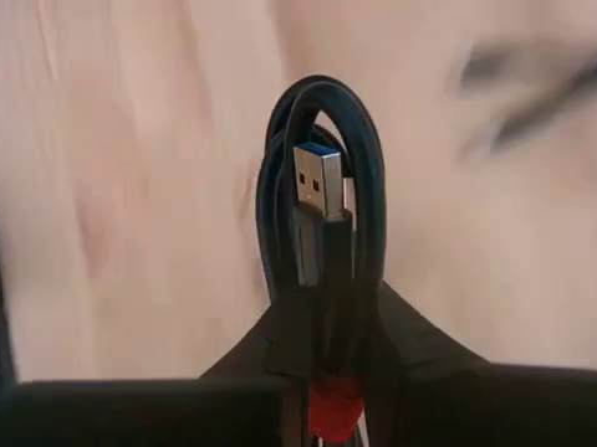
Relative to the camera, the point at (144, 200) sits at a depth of 21.8 cm.
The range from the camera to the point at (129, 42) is 22.5 cm.
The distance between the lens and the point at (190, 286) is 21.2 cm.
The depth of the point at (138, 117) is 22.1 cm.
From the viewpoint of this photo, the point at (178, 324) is 21.2 cm away.
